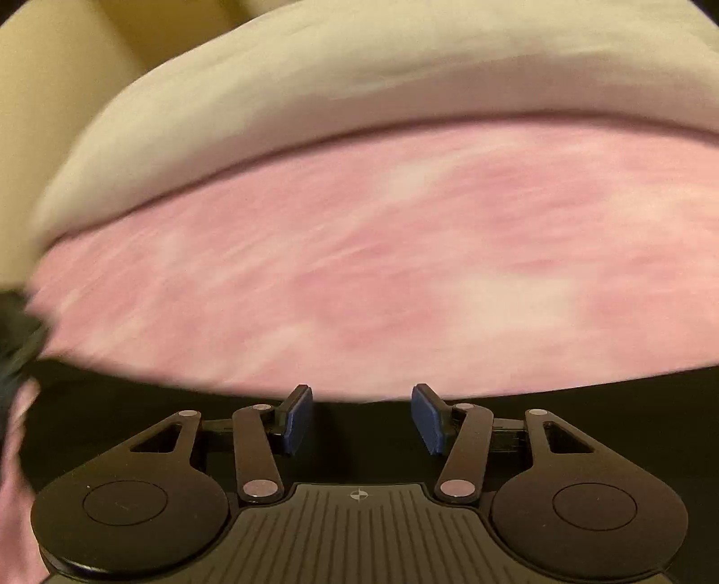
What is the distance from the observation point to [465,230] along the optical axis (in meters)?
0.21

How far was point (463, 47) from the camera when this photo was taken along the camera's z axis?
0.20 m

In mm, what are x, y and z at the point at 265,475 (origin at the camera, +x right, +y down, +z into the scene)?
(-17, 36, 61)

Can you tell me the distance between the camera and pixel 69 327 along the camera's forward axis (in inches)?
13.56

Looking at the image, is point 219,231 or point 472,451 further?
point 219,231

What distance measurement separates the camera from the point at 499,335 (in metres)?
0.17

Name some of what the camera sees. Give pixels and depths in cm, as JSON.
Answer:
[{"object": "white striped quilt", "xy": [360, 81], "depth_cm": 24.6}]

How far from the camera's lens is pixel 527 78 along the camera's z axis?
0.20m

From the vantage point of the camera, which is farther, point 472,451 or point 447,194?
point 447,194

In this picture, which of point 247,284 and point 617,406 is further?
point 247,284

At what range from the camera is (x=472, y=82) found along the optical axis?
0.734 ft

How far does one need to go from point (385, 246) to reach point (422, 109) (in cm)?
15.1

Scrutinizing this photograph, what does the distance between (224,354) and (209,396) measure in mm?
33

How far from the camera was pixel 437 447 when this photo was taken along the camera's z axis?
90 millimetres

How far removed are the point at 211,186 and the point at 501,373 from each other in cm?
36.8

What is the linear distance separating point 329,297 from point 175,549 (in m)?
0.19

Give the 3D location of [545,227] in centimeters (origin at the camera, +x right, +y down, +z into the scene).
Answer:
(13.5, -5.2, 19.0)

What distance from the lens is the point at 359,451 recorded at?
5.52 inches
